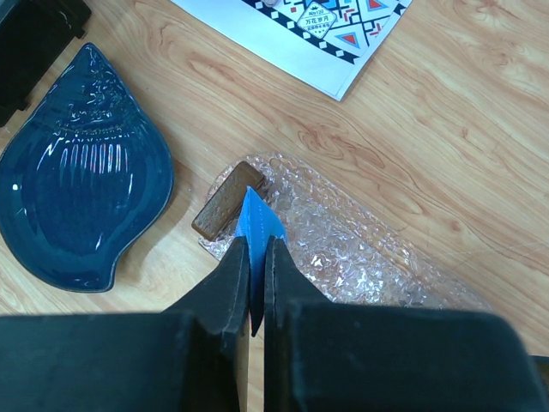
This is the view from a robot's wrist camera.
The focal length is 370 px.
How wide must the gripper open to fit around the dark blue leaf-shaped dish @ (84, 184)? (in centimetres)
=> I'd estimate 14.7cm.
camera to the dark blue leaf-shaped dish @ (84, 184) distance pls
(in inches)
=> Somewhere near 12.9in.
